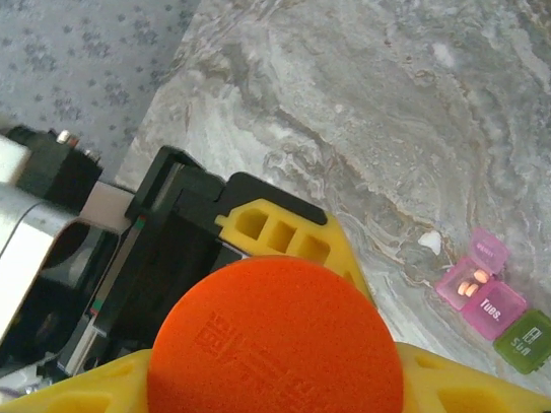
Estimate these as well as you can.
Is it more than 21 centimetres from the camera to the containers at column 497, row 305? yes
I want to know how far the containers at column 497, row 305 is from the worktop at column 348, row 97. 25.6 centimetres
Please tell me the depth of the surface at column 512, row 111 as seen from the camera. 33.5 centimetres
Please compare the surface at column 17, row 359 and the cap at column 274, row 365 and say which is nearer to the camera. the cap at column 274, row 365
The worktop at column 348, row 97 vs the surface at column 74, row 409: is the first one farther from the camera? yes
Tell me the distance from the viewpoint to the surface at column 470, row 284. 30.8 centimetres
